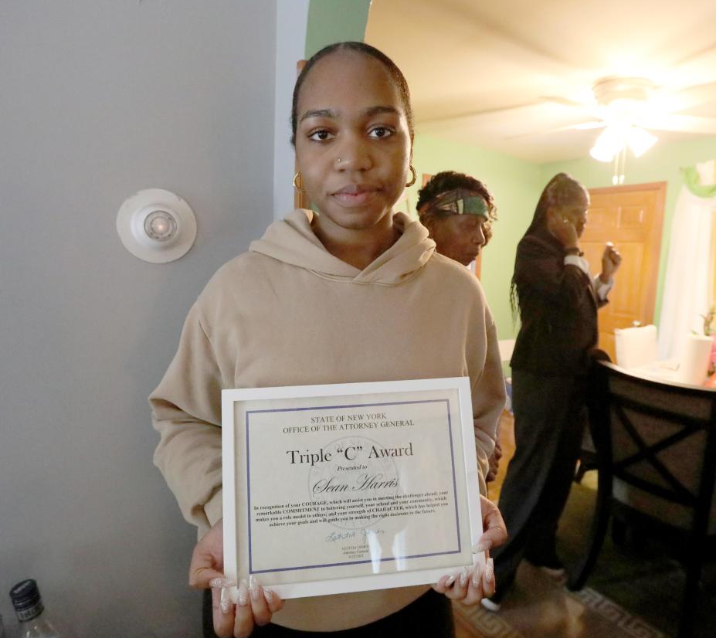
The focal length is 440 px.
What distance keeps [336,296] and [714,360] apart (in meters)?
2.63

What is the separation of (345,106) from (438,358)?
36 centimetres

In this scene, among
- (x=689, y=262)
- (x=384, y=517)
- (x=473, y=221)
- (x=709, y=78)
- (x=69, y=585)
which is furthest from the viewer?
(x=689, y=262)

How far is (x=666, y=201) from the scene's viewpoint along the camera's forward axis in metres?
3.65

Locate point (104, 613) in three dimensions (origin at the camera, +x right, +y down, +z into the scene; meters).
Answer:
(-0.50, 0.58, 0.88)

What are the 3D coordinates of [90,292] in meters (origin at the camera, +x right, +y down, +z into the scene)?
(-0.47, -0.05, 0.78)

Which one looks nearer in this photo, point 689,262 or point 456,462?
point 456,462

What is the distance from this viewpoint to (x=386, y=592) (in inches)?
24.7

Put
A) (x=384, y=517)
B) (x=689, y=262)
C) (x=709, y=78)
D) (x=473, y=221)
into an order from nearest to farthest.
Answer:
(x=384, y=517), (x=473, y=221), (x=709, y=78), (x=689, y=262)

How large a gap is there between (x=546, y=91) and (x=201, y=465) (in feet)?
8.72

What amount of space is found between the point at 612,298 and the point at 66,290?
435cm

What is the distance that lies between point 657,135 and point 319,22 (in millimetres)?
3506

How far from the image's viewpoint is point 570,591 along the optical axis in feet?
5.55

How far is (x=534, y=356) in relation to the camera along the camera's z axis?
1.62 metres

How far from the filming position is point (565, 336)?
1.59 metres

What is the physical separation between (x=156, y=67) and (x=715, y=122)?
3.25m

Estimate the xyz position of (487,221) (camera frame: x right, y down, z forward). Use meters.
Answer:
(0.33, -0.25, 1.12)

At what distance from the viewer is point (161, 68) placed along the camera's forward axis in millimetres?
766

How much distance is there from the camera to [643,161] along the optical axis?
379 centimetres

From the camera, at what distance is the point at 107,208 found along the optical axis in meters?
0.76

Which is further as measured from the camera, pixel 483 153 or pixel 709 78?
pixel 483 153

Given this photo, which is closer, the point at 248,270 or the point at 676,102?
the point at 248,270

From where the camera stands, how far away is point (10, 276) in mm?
721
